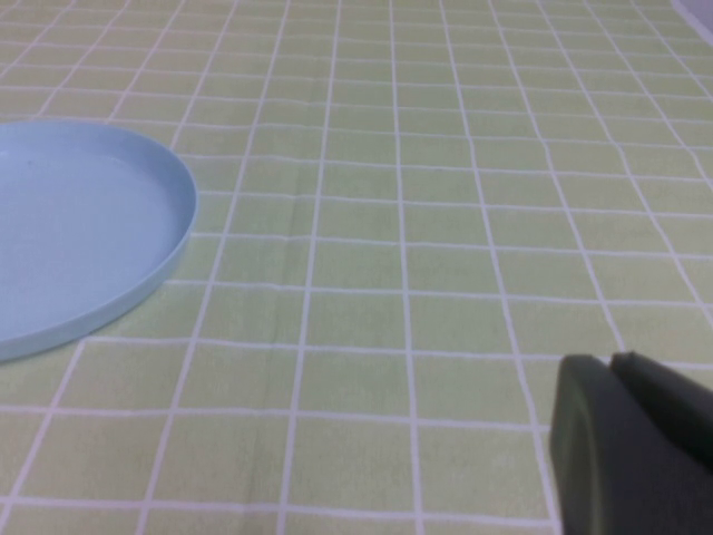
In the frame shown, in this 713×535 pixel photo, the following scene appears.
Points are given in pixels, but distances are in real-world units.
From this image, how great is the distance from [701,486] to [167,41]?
1.983ft

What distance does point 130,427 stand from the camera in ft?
0.905

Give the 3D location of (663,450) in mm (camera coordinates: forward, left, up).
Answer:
(83, -38, -21)

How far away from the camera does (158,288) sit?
1.118 ft

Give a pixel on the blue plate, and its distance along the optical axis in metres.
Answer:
[67, 234], 0.371 metres

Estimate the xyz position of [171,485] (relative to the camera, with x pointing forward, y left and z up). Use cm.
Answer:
(25.6, 6.9, -7.7)

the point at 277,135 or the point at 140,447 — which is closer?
the point at 140,447

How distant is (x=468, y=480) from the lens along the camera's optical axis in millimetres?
263

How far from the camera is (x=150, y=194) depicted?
40.3 centimetres

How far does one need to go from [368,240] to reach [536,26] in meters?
0.390

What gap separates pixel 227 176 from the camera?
42.5cm

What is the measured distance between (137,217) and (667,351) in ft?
0.941

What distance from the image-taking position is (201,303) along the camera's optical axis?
33.3 cm

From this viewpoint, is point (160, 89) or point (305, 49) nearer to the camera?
point (160, 89)

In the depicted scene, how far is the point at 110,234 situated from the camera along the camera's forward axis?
0.372 meters

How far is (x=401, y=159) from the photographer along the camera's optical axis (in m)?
0.449

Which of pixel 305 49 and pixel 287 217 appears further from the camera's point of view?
pixel 305 49

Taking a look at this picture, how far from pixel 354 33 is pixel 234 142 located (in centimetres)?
22.6
